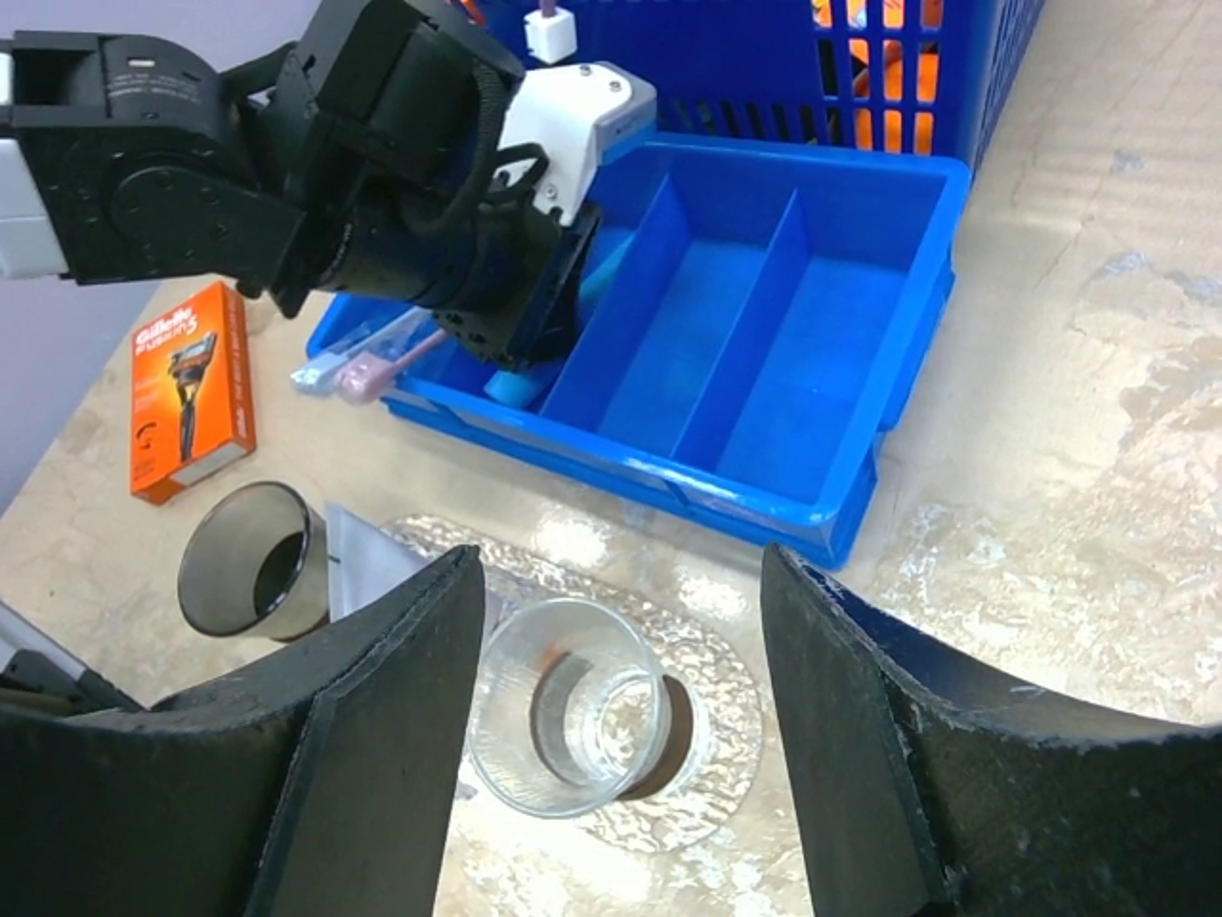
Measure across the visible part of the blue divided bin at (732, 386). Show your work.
Real span ≈ 20.4 cm
Opposite edges: (616, 491), (740, 140)
Span in the image = √((740 - 616)² + (491 - 140)²) = 372 px
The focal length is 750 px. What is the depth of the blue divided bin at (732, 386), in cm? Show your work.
Depth = focal length × real span / span in the image = 750 × 20.4 / 372 = 41.1 cm
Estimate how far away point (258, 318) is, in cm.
64.1
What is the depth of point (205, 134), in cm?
23.6
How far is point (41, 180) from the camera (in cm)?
22.5
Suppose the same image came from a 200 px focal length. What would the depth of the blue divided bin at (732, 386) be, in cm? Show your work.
Depth = focal length × real span / span in the image = 200 × 20.4 / 372 = 11.0 cm
